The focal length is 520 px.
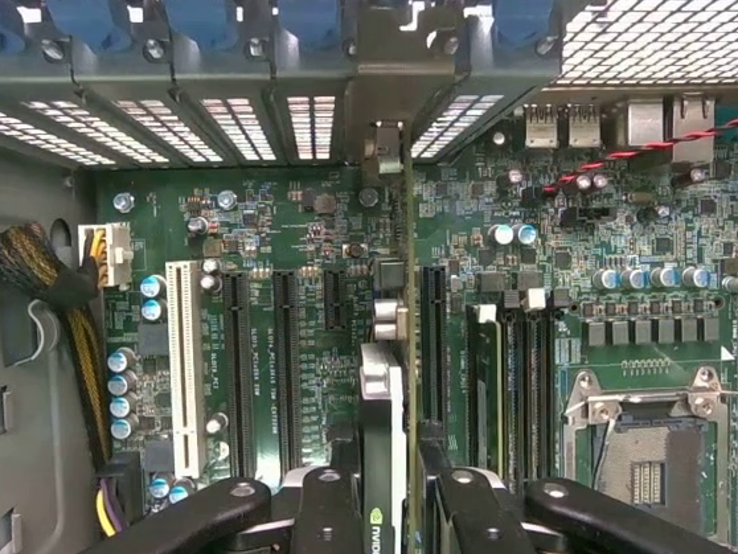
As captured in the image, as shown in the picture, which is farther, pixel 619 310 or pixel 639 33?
pixel 619 310

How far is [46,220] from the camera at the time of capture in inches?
7.09

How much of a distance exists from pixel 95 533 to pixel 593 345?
224 millimetres

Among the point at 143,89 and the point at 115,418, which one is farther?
the point at 115,418

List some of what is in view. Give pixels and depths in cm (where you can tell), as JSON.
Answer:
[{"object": "motherboard", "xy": [290, 225], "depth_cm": 21.6}, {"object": "gpu", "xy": [386, 358]}, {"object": "CPU socket", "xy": [646, 458], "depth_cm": 23.2}]

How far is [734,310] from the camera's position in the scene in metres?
0.235

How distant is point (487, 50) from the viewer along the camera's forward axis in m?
0.110

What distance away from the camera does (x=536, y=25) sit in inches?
4.00

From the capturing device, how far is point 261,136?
0.162m

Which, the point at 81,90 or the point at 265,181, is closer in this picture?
the point at 81,90

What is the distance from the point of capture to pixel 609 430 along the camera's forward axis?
0.225 meters

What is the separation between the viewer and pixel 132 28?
101mm

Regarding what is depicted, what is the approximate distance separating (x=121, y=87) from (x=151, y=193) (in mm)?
107

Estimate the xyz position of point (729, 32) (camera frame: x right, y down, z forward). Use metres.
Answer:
(0.099, -0.067, 0.144)

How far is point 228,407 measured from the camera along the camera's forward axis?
21.4cm

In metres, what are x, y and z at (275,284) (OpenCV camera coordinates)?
(-0.038, 0.003, 0.212)

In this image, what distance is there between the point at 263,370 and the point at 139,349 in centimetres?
5.1

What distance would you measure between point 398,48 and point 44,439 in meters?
0.172
